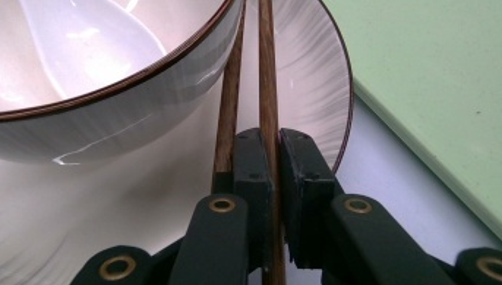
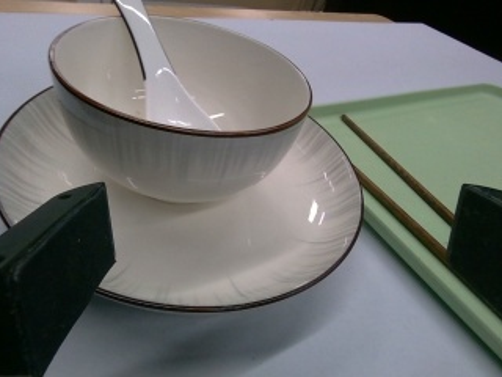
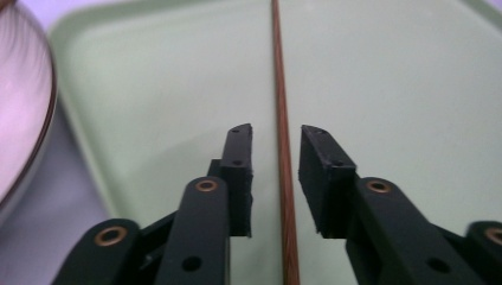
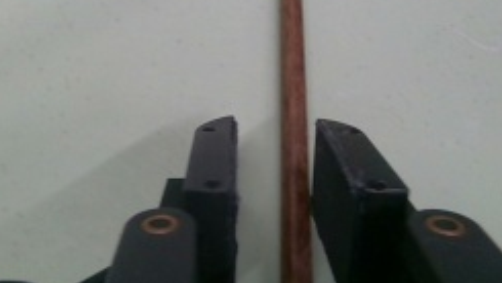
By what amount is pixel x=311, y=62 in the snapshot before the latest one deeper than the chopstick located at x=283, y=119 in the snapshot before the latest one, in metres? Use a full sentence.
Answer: The depth of pixel x=311, y=62 in the snapshot before the latest one minus the depth of the chopstick located at x=283, y=119 in the snapshot before the latest one comes out to 0.031 m.
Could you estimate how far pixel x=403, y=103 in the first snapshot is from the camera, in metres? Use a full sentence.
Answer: The camera is separated from pixel x=403, y=103 in the first snapshot by 0.158 m.
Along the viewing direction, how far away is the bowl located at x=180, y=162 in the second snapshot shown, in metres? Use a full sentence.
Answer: The bowl located at x=180, y=162 in the second snapshot shown lies at roughly 0.124 m from the camera.
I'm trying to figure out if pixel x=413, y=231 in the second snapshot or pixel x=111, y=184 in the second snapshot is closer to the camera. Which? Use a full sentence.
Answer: From the camera's viewpoint, the closer of pixel x=413, y=231 in the second snapshot and pixel x=111, y=184 in the second snapshot is pixel x=111, y=184 in the second snapshot.
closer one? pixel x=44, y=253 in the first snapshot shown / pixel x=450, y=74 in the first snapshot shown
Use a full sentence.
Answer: Measured from the camera, the closer of pixel x=44, y=253 in the first snapshot shown and pixel x=450, y=74 in the first snapshot shown is pixel x=44, y=253 in the first snapshot shown.
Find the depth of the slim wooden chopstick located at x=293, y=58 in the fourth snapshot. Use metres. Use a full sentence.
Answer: The range from the camera to the slim wooden chopstick located at x=293, y=58 in the fourth snapshot is 0.130 m.
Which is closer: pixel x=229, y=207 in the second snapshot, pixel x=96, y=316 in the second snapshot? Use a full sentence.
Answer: Pixel x=229, y=207 in the second snapshot and pixel x=96, y=316 in the second snapshot differ in depth, and the closer of them is pixel x=96, y=316 in the second snapshot.
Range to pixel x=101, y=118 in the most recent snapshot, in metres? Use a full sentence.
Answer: In camera coordinates, pixel x=101, y=118 in the most recent snapshot has a depth of 0.111 m.
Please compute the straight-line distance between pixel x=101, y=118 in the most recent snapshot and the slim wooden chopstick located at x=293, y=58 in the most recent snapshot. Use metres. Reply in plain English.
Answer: Straight-line distance, pixel x=101, y=118 in the most recent snapshot to the slim wooden chopstick located at x=293, y=58 in the most recent snapshot: 0.057 m.
